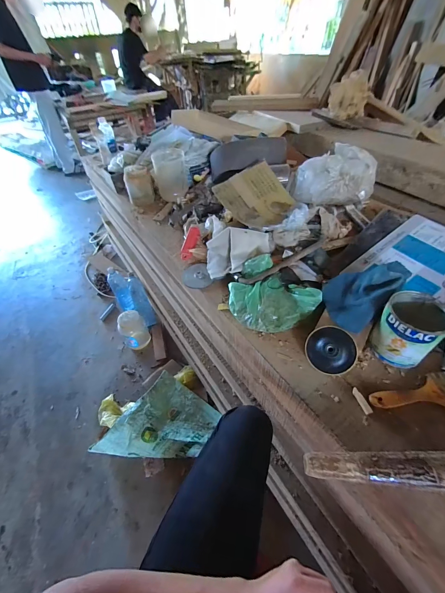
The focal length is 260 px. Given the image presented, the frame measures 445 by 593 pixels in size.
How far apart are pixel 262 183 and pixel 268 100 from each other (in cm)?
121.2

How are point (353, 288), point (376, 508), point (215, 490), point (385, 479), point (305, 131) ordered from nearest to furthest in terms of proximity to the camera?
point (385, 479)
point (376, 508)
point (215, 490)
point (353, 288)
point (305, 131)

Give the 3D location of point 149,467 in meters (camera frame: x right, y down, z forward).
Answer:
(-0.270, 0.633, 0.948)

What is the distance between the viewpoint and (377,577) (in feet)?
1.729

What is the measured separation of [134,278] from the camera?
4.502 ft

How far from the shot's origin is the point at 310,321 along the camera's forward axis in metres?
0.553

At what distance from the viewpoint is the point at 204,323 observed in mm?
782

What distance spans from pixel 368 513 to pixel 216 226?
69.6cm

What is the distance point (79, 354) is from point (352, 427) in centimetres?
131.6

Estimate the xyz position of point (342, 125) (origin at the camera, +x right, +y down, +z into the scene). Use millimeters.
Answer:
(574, -817, 1223)

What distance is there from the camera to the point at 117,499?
0.892 meters

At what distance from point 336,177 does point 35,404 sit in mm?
1502

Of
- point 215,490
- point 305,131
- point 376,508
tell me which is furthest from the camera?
point 305,131

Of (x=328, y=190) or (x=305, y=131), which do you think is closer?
(x=328, y=190)

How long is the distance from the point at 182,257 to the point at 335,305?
437mm

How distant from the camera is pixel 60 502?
893 mm

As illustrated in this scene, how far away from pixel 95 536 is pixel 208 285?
0.897 m

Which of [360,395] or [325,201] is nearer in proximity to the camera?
[360,395]

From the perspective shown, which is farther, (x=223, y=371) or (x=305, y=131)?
(x=305, y=131)

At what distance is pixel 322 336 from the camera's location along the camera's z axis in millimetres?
497

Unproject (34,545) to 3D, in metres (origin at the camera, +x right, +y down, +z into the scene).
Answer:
(-0.598, 0.792, 0.812)

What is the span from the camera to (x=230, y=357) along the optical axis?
72.0cm

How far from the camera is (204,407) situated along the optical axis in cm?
101.3
